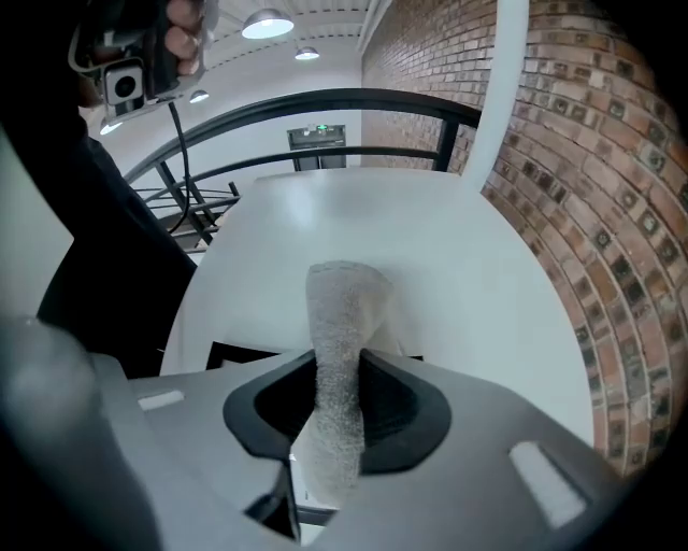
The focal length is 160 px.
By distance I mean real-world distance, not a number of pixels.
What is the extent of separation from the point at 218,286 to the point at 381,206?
278 mm

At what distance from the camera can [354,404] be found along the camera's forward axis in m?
0.08

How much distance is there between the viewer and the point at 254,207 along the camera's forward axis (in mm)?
291

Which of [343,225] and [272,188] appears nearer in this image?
[343,225]

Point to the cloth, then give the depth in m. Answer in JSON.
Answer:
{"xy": [345, 323], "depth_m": 0.102}

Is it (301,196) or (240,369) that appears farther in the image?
(301,196)

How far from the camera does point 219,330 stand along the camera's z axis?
0.481ft

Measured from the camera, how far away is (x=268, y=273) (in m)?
0.19

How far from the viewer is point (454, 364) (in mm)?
123

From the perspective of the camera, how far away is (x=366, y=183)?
1.050 ft

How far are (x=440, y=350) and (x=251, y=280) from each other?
223mm

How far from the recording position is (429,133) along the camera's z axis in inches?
33.37

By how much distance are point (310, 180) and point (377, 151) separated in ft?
1.38

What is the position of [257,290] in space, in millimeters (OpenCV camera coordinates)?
(-101, 21, 177)

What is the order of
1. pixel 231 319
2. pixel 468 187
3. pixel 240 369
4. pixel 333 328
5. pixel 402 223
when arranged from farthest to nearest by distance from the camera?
pixel 468 187, pixel 402 223, pixel 231 319, pixel 333 328, pixel 240 369

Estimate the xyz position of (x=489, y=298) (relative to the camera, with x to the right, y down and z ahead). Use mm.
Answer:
(179, 32, 157)

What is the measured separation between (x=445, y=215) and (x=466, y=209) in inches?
2.70

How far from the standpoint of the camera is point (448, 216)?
0.25m
